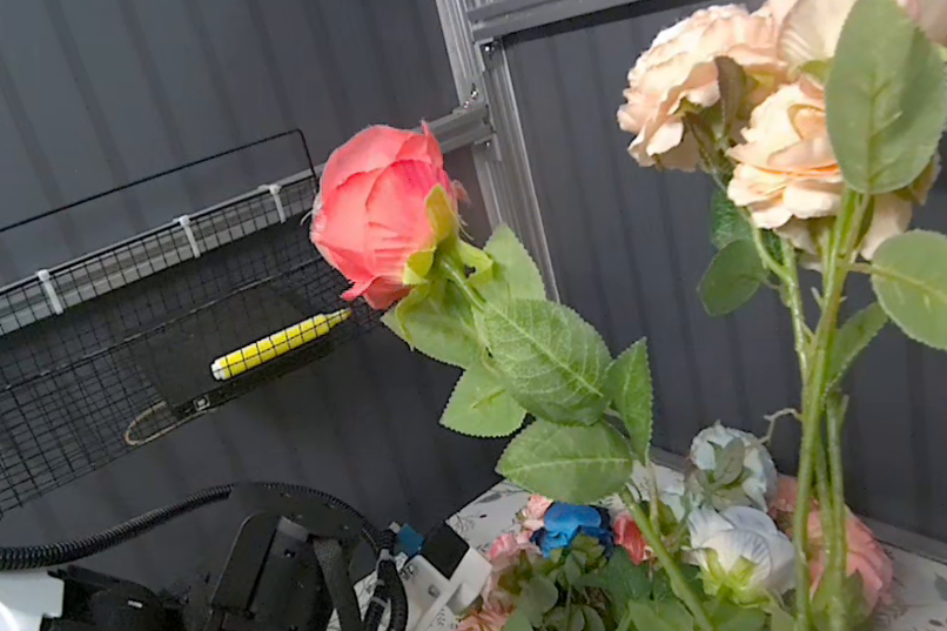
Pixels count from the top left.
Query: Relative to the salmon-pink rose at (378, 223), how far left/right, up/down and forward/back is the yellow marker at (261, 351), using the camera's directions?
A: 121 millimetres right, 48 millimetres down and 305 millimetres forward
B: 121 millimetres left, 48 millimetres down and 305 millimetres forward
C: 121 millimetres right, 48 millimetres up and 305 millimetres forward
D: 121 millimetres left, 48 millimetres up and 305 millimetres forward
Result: B
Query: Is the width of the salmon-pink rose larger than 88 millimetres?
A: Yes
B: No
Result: B
